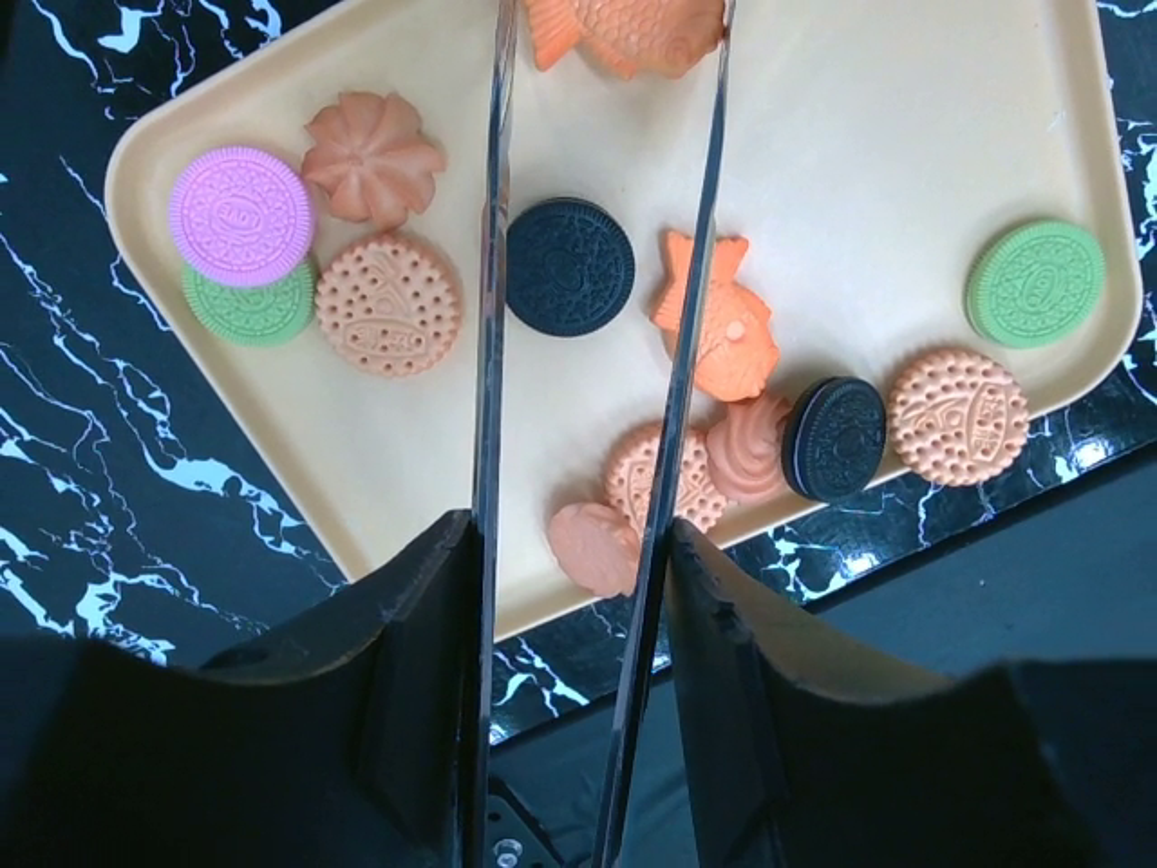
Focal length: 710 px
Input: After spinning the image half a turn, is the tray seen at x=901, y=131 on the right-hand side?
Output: No.
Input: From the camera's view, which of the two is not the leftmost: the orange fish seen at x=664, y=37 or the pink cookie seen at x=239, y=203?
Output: The orange fish.
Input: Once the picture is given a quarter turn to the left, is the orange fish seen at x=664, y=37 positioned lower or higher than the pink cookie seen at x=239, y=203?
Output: Higher.
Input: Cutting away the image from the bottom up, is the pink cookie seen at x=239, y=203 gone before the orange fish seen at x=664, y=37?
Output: Yes.
